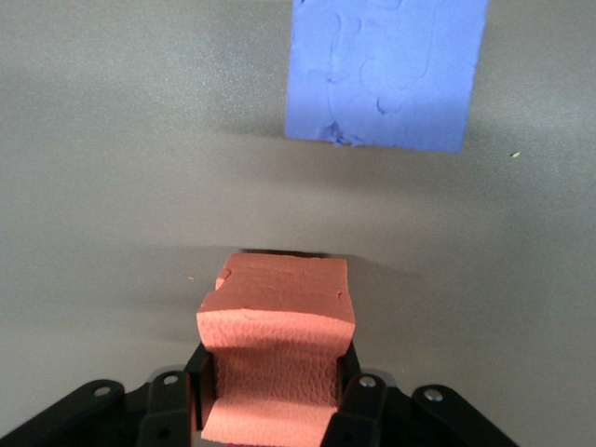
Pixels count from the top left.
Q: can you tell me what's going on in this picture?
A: a black gripper is holding an orange-pink foam-like block above a plain grey surface, with a blue block lying further away.
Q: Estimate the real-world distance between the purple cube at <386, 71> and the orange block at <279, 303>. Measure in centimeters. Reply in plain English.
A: That's roughly 9.1 cm.
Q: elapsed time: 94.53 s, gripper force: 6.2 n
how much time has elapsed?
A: the elapsed time is 94.53 s.
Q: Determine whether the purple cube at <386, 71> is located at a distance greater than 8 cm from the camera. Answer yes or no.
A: Yes.
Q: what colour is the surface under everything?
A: plain grey
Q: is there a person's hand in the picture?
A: no, there's no hand in view.
